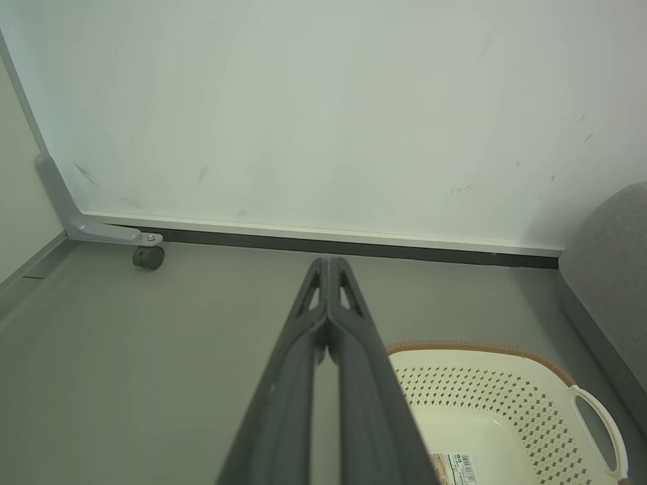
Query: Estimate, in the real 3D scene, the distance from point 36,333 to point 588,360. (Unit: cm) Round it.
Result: About 109 cm.
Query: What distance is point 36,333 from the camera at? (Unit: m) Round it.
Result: About 0.60 m.
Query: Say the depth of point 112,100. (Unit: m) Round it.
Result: About 0.64 m.
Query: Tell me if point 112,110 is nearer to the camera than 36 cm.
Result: Nope.
